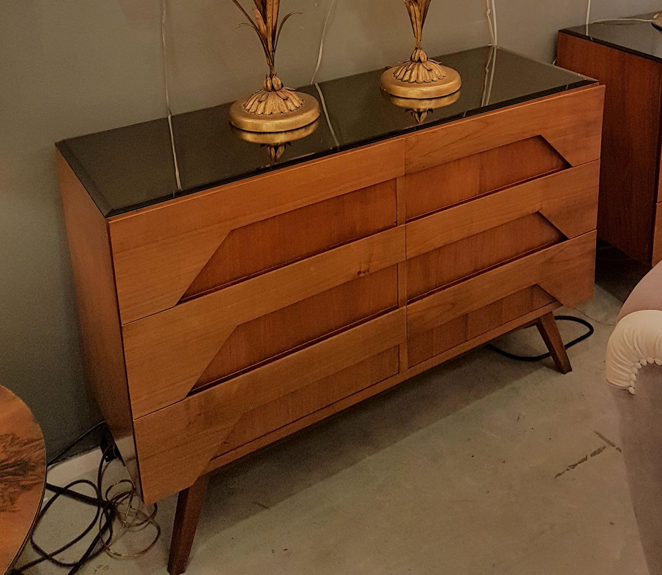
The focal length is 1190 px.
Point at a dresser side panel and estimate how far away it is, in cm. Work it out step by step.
Pixel: (99, 311)
Opposite edges: (59, 154), (136, 485)
Size in pixels = √((136 − 59)² + (485 − 154)²) = 340 px
Physical size ≈ 72.7 cm
Distance from the camera = focal length × physical size / size in pixels = 1190 × 72.7 / 340 = 254.4 cm
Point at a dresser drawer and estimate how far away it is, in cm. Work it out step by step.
Pixel: (251, 228)
Opposite edges: (116, 275), (402, 172)
Size in pixels = √((402 − 116)² + (275 − 172)²) = 304 px
Physical size ≈ 62.5 cm
Distance from the camera = focal length × physical size / size in pixels = 1190 × 62.5 / 304 = 244.7 cm
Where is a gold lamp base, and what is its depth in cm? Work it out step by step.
Pixel: (275, 117)
Opposite edges: (229, 120), (319, 113)
Size in pixels = √((319 − 229)² + (120 − 113)²) = 90 px
Physical size ≈ 19.8 cm
Distance from the camera = focal length × physical size / size in pixels = 1190 × 19.8 / 90 = 261.8 cm
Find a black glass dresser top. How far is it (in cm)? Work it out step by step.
Pixel: (339, 130)
Opposite edges: (81, 177), (585, 78)
Size in pixels = √((585 − 81)² + (177 − 78)²) = 514 px
Physical size ≈ 113.0 cm
Distance from the camera = focal length × physical size / size in pixels = 1190 × 113.0 / 514 = 261.6 cm
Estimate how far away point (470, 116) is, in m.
2.693
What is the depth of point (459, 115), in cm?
269.2
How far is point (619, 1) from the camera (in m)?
3.525
